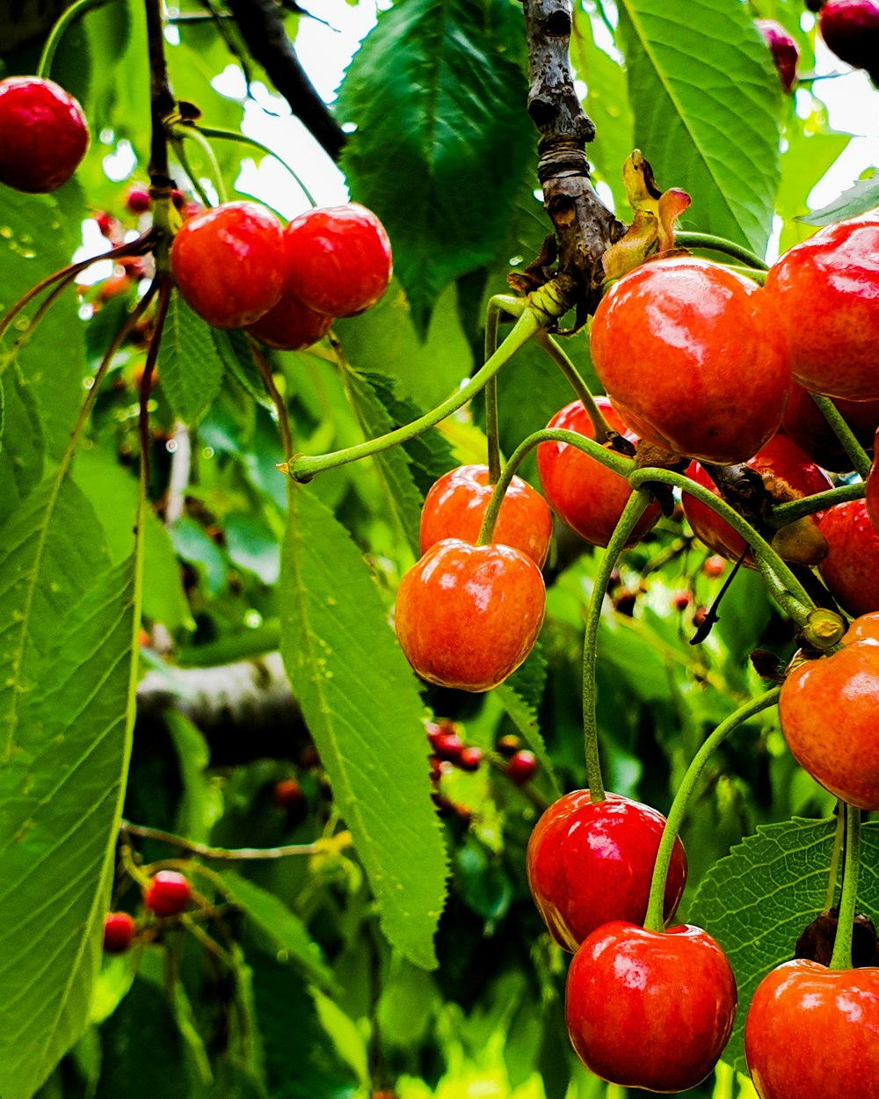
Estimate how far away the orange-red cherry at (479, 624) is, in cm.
34.3
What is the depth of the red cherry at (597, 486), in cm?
36.5
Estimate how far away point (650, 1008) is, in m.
0.32
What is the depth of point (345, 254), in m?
0.42
